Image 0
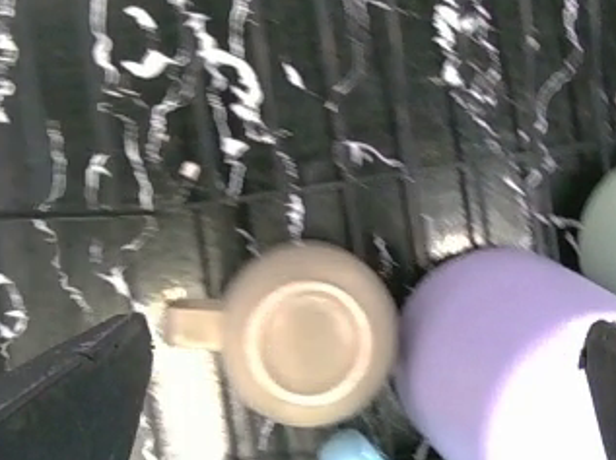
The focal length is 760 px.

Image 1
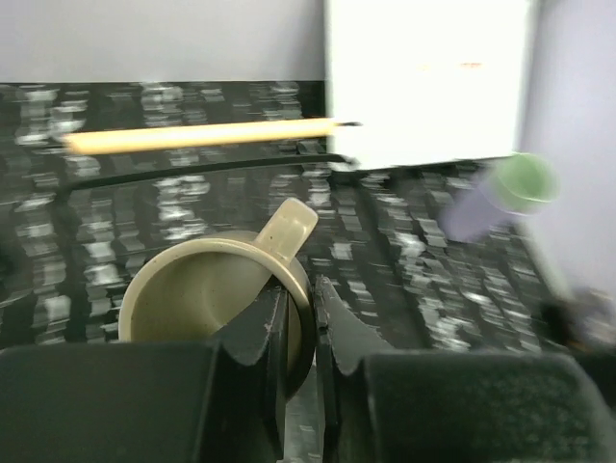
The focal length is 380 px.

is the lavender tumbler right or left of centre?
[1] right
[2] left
1
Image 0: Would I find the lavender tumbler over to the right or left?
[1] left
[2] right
2
